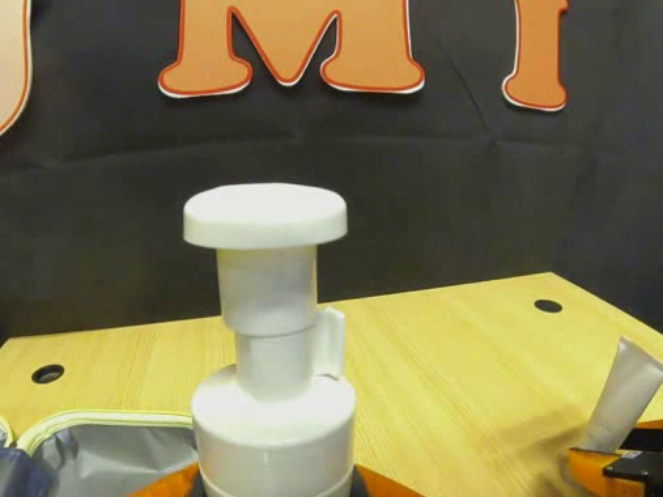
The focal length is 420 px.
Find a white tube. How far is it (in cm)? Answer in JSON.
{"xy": [633, 377], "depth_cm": 25.0}
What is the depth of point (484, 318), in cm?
65.4
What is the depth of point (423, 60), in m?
0.518
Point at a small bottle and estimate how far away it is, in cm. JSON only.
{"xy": [273, 406], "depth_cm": 10.0}
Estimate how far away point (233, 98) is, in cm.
51.6
